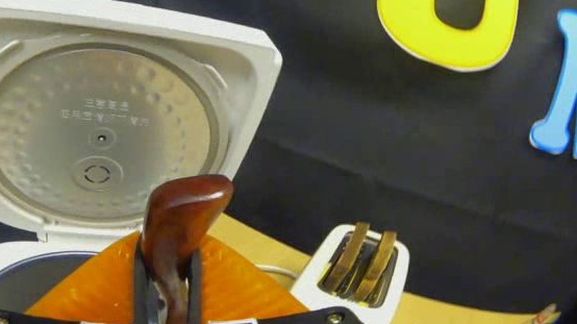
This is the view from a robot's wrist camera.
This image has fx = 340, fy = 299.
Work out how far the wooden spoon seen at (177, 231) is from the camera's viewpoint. Approximately 10.1 cm.
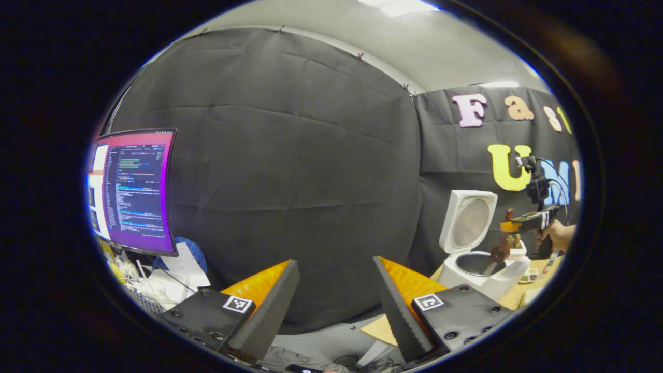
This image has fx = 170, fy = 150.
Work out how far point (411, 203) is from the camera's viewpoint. Approximately 111.6 cm.
